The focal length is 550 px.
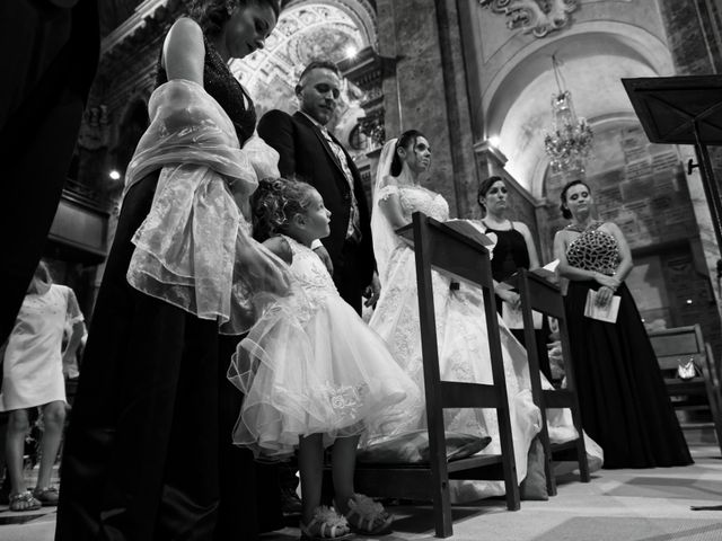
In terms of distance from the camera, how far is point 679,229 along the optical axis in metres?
8.81

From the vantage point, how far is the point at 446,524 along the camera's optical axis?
180 centimetres

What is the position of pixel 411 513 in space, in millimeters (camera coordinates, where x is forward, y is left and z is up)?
(2318, -210, -1017)

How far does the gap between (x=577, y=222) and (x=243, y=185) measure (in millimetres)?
3582

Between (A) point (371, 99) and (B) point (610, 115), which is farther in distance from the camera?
(B) point (610, 115)

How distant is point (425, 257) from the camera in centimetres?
211

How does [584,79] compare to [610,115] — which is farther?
[610,115]

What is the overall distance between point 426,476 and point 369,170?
7.47 m

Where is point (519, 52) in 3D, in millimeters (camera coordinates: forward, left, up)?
(7125, -2038, 2807)

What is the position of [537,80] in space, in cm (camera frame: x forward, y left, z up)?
(779, -248, 267)

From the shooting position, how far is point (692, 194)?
5.57 m

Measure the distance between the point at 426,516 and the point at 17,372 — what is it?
297cm

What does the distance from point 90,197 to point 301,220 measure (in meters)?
12.3

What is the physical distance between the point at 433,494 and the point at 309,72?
1.97 metres

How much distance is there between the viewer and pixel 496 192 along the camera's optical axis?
4.36m

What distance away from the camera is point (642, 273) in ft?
29.9

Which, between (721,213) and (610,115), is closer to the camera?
(721,213)

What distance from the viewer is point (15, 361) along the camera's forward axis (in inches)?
147

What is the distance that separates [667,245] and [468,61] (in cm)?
447

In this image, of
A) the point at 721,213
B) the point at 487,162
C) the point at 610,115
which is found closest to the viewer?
the point at 721,213

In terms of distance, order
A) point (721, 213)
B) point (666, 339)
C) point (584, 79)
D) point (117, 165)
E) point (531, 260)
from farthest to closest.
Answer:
point (117, 165), point (584, 79), point (666, 339), point (531, 260), point (721, 213)

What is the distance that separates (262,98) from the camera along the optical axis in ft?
39.7

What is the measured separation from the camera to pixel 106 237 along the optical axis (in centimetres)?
1274
